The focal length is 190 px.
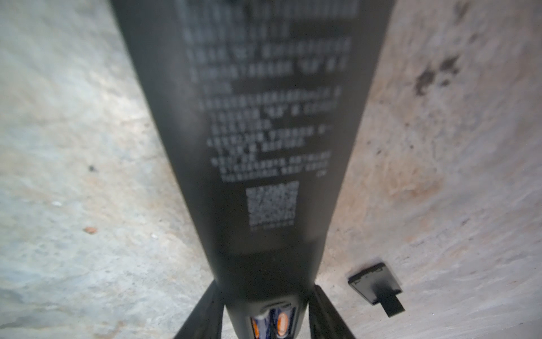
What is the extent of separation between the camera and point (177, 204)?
6.2 centimetres

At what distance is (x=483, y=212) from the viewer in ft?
0.310

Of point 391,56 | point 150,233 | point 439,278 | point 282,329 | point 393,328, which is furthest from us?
point 393,328

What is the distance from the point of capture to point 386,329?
217 mm

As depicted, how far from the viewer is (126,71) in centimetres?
3.9

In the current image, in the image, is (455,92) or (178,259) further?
(178,259)

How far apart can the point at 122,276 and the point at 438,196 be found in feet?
0.455

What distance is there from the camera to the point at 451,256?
121mm

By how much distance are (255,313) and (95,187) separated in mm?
74

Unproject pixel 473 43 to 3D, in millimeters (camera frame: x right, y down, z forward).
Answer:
(52, -31, 46)

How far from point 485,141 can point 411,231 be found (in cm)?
4.7

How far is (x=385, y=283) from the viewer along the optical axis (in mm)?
125

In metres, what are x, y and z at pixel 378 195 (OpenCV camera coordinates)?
(0.046, 0.006, 0.075)

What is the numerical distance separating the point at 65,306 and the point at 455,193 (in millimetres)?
182

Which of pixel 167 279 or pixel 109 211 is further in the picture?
pixel 167 279

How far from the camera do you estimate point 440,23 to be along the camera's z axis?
0.140 ft

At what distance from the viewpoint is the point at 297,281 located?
0.075 meters

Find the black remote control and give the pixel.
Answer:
(264,117)
